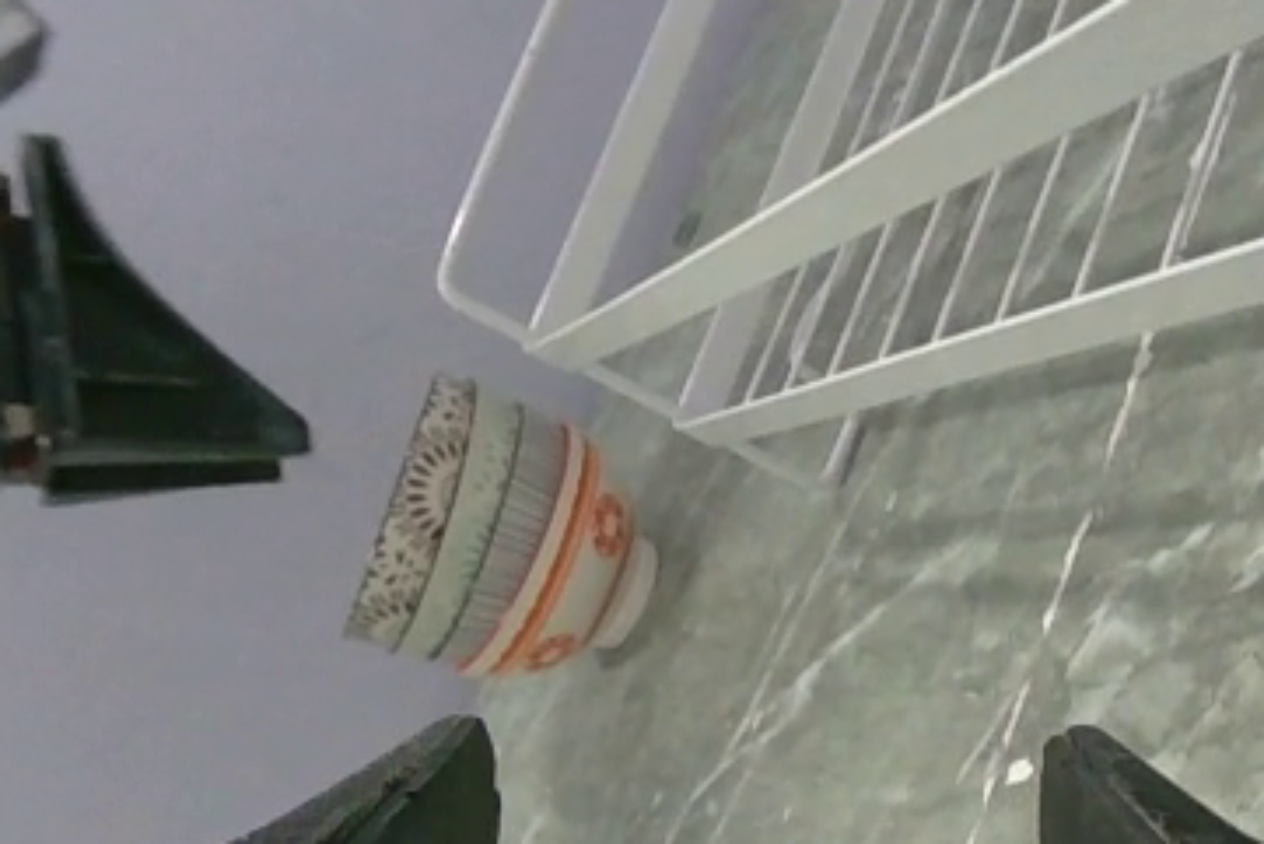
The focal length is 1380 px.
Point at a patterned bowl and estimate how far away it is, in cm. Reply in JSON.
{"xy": [509, 565], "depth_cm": 52.1}
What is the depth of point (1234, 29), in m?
0.160
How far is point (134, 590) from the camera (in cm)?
72.2
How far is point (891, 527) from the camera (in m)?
0.413
